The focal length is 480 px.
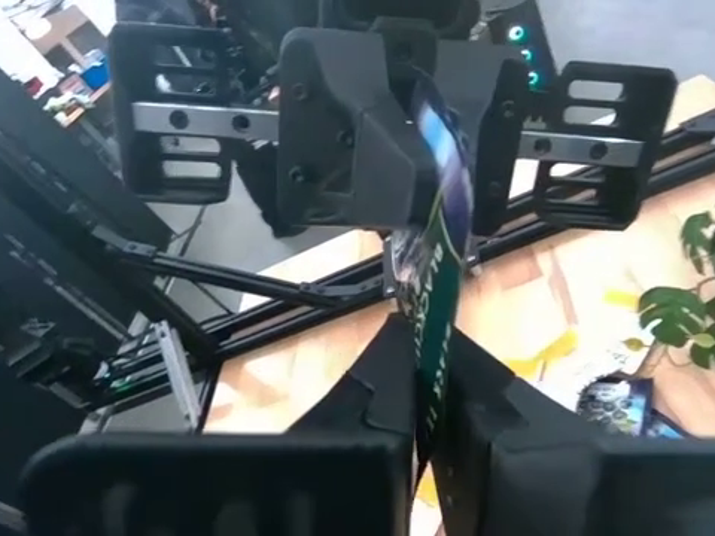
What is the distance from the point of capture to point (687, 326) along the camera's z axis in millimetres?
352

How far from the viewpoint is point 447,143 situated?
8.5 centimetres

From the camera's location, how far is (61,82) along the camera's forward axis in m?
4.228

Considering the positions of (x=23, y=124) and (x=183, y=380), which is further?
(x=23, y=124)

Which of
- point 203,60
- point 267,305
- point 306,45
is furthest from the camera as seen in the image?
point 267,305

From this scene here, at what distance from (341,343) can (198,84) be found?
1.588 ft

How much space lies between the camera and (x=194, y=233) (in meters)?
3.726

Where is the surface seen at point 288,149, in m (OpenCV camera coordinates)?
(-0.021, -0.035, 0.144)

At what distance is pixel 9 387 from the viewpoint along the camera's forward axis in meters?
2.191

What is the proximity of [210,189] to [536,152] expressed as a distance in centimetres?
11.5

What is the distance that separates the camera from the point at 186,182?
0.171 metres

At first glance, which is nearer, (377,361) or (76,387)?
(377,361)

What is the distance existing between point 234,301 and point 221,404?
210 millimetres

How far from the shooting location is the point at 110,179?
3.391 metres

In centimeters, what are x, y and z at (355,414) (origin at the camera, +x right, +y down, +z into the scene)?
(0.0, 1.9, 6.4)

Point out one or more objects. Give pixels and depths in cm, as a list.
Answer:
- dark teal tea packet [435,261]: 7.8 cm

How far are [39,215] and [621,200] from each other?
0.600m

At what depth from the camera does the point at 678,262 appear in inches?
17.63
